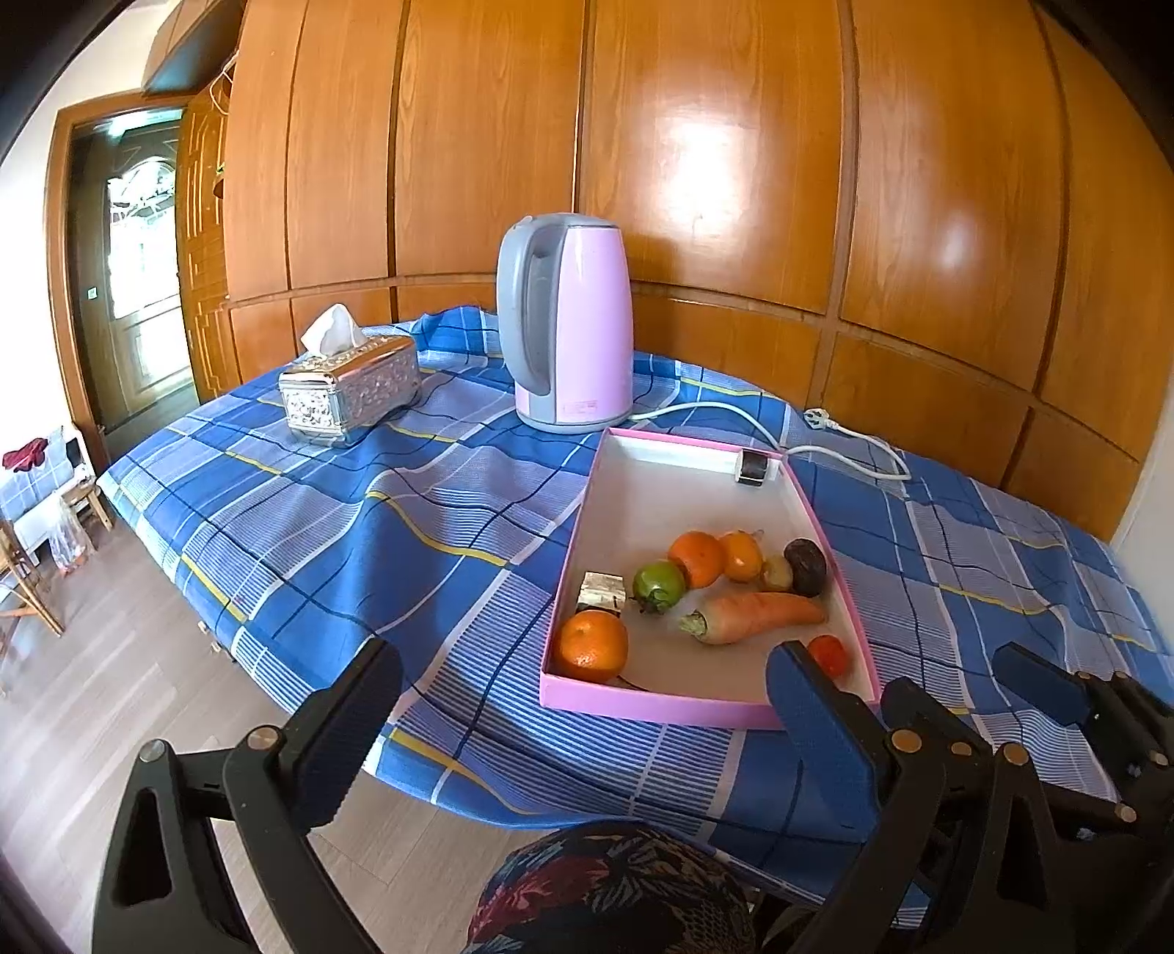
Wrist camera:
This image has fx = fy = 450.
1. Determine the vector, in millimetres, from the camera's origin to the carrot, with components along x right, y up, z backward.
(86, -61, -246)
